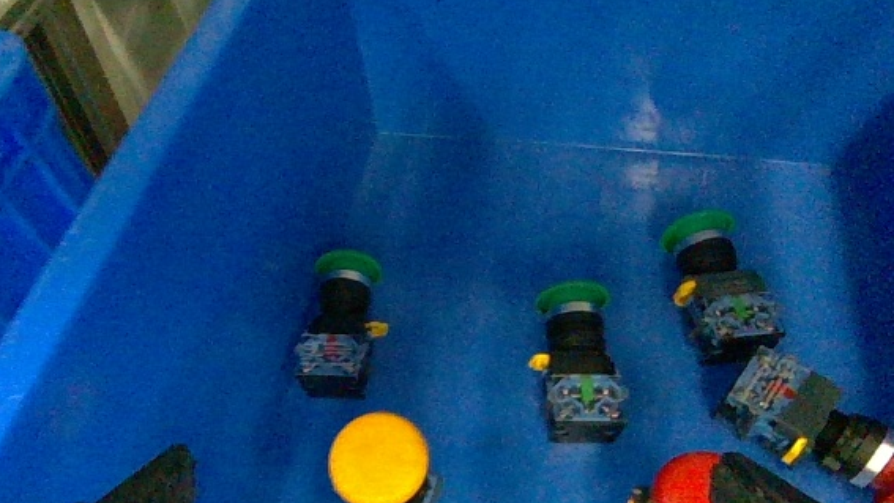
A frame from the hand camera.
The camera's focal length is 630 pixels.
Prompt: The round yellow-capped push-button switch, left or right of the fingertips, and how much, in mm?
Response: 13 mm left, more or less.

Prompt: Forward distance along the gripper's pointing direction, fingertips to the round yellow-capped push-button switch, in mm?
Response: I'd say 105 mm.

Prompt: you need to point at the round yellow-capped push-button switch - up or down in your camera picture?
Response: Down, in the camera frame.

